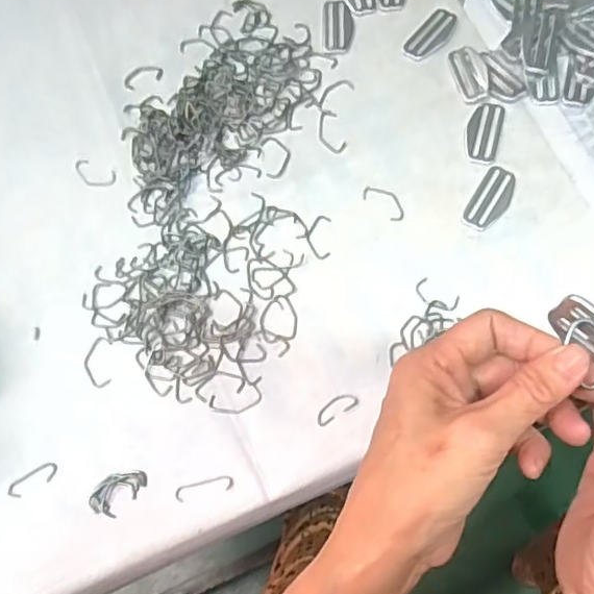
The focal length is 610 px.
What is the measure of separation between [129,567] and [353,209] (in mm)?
326

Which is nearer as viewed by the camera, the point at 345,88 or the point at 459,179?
the point at 459,179

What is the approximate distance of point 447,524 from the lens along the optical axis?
22.5cm

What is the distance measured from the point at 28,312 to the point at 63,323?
34mm

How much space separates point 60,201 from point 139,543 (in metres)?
0.300

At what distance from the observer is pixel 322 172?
536 mm

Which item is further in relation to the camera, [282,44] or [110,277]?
[282,44]

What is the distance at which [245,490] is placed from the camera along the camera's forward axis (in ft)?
1.441

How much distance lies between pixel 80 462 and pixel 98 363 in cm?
7.8

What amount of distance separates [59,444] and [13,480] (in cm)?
4.2

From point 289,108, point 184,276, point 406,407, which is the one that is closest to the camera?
point 406,407

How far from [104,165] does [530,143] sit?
0.368m

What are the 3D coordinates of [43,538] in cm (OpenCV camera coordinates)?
(-18.4, 17.6, 44.6)

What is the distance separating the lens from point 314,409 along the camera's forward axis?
0.458 meters

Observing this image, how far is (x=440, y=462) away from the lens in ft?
0.729

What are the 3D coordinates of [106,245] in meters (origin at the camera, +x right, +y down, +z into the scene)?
(-0.157, -0.041, 0.536)

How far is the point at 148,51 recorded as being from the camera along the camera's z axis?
0.608 meters

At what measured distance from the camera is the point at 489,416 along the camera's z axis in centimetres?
22.6

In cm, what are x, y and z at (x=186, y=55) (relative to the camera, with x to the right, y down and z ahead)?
(-10.0, -21.9, 60.5)

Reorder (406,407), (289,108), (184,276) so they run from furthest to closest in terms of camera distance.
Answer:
(289,108), (184,276), (406,407)

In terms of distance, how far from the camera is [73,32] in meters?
0.625

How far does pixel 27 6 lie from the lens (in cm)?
64.3

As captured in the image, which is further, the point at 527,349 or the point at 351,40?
the point at 351,40
